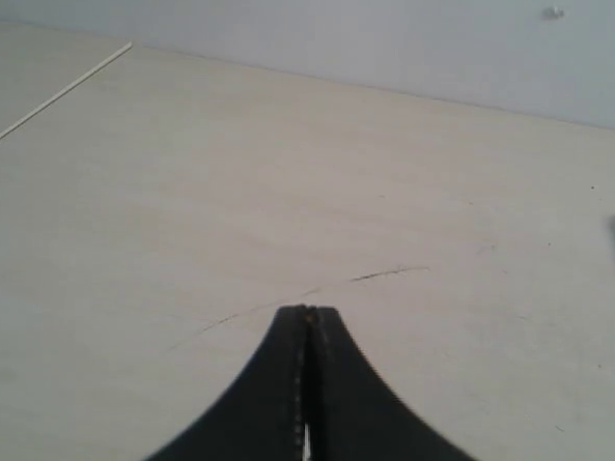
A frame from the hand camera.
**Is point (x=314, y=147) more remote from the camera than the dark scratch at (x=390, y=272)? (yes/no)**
yes

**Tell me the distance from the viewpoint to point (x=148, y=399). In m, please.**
around 0.291m

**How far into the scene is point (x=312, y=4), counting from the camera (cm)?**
around 60.9cm

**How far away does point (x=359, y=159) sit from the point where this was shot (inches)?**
around 20.4in

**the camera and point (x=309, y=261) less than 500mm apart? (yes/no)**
yes

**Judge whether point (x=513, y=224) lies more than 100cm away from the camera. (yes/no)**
no

